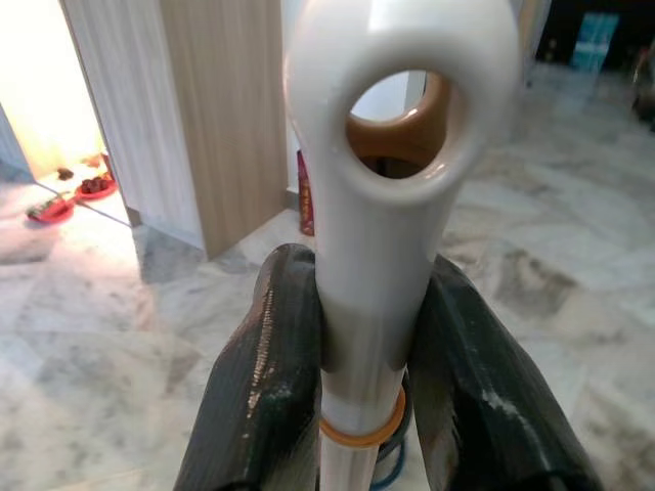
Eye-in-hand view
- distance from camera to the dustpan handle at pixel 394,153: 0.07 metres
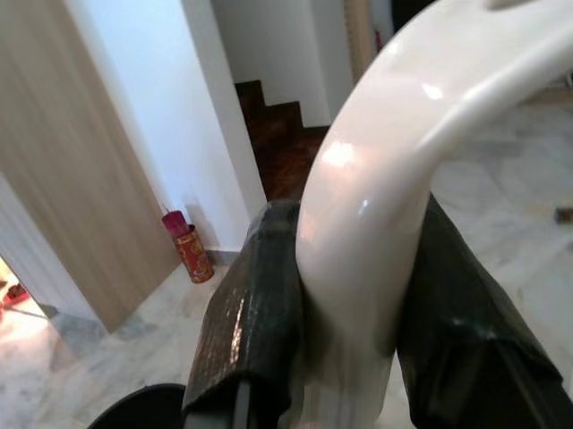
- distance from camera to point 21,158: 0.99 metres
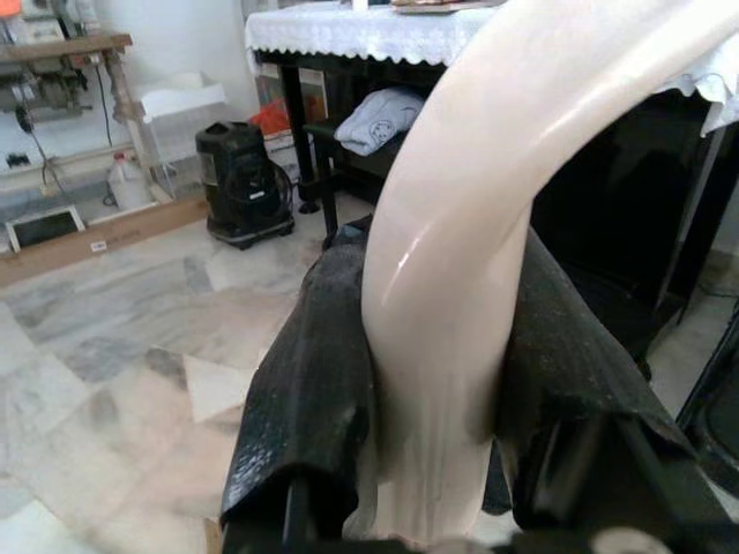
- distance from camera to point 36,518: 0.86 metres
